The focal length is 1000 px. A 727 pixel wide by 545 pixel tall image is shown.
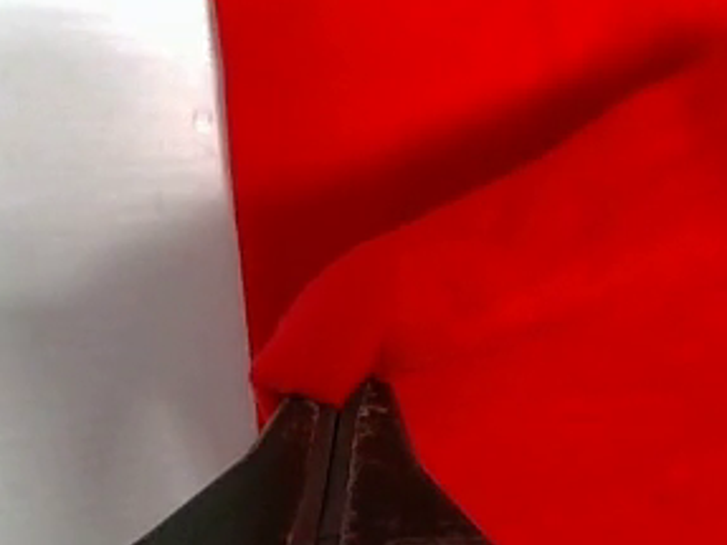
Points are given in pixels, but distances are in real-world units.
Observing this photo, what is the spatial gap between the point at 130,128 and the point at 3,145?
0.080 ft

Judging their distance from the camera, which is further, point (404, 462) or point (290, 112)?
point (290, 112)

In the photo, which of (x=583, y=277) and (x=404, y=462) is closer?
(x=404, y=462)

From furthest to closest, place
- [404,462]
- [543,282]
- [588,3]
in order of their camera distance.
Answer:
1. [588,3]
2. [543,282]
3. [404,462]

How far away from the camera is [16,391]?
0.679 ft

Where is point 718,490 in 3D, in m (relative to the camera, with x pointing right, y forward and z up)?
(0.087, 0.240, -0.053)

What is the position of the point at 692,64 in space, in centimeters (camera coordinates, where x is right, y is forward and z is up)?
(7.7, 23.1, 4.8)

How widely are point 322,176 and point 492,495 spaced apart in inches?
3.18

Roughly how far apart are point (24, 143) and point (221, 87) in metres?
0.040

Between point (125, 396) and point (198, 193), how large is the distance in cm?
4.7

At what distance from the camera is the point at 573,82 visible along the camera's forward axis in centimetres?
22.5

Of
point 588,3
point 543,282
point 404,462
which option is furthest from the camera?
point 588,3

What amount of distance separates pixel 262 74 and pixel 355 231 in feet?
0.132

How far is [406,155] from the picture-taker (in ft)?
0.718

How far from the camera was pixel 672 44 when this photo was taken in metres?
0.229

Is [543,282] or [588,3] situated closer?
[543,282]

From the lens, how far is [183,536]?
8.8 cm

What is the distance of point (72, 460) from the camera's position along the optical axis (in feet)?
0.705

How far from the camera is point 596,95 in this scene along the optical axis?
0.227 m

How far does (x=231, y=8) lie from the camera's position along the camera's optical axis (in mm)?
198

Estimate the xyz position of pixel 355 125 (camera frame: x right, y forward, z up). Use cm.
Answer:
(-0.1, 21.3, 3.1)

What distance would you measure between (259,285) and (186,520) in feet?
0.409

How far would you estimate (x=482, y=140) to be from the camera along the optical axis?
0.223 m
